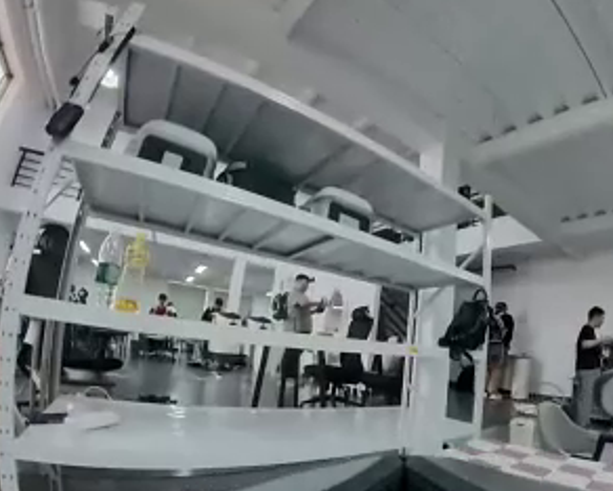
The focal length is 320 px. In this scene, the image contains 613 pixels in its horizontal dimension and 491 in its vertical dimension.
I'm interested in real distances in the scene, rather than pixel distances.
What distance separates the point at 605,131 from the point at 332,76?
93.53 inches

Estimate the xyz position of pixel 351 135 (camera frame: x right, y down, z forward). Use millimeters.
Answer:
(183, -492, 1399)

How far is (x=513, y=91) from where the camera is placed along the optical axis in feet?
6.803

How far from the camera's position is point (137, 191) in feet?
3.764

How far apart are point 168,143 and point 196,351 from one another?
21.275ft

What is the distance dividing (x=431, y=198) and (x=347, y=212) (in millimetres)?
602

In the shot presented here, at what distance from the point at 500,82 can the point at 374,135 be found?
1.543m

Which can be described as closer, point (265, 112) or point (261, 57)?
point (265, 112)

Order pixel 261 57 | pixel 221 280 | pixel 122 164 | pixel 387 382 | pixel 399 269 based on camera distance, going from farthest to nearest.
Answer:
pixel 221 280, pixel 387 382, pixel 261 57, pixel 399 269, pixel 122 164

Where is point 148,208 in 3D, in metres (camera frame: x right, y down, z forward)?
(-0.656, -0.162, 1.338)

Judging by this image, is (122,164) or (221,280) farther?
(221,280)

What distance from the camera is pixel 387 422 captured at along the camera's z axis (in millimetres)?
1528

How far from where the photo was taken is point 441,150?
2.516 m

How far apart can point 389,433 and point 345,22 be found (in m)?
2.511

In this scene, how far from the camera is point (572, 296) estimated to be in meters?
4.004

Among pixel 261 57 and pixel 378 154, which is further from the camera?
pixel 261 57

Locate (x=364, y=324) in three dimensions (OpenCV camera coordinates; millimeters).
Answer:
(607, 852, 3330)

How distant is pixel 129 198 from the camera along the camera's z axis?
1233mm

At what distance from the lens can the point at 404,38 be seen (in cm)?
198.1

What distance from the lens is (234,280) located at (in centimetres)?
818.1

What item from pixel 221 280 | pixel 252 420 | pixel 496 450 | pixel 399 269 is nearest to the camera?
pixel 496 450

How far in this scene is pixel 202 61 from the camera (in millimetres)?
1128

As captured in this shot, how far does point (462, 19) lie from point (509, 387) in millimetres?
5394
